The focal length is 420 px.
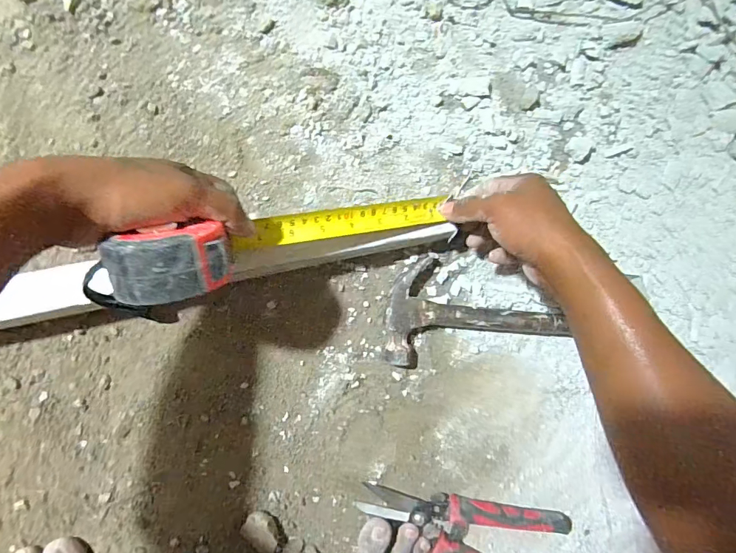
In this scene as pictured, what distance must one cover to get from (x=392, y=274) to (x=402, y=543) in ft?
0.879

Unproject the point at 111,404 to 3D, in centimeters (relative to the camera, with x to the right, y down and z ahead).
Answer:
(-23.8, 11.8, 38.6)

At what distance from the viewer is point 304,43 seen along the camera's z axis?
0.397 metres

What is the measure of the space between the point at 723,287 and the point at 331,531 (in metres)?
0.499

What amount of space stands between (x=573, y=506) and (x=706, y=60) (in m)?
0.502

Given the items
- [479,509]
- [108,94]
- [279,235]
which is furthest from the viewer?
[479,509]

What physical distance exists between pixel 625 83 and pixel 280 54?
36.4 cm

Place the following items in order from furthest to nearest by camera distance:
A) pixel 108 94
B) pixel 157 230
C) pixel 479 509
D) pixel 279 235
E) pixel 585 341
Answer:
1. pixel 479 509
2. pixel 108 94
3. pixel 279 235
4. pixel 585 341
5. pixel 157 230

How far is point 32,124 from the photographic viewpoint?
1.213 ft

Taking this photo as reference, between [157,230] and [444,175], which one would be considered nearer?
[157,230]

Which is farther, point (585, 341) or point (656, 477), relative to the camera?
point (585, 341)

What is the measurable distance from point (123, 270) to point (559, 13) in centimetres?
47.6

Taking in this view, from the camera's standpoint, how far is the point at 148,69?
0.379 metres

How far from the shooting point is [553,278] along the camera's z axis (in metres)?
0.304

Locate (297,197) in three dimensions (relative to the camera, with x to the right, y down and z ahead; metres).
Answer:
(-0.068, -0.076, 0.401)

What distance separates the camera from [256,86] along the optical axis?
39.0 centimetres

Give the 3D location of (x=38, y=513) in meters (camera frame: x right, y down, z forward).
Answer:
(-0.301, 0.217, 0.381)

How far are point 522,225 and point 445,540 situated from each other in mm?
328

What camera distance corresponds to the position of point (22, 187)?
20.3cm

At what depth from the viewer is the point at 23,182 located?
8.01 inches

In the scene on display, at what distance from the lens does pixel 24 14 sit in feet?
1.195

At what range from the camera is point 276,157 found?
39.6 cm
